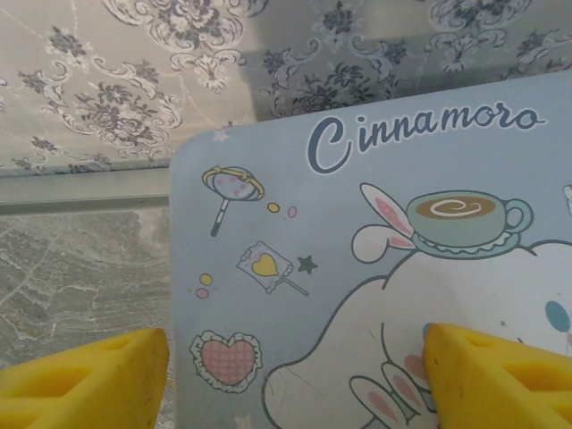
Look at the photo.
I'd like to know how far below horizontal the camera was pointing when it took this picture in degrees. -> 65
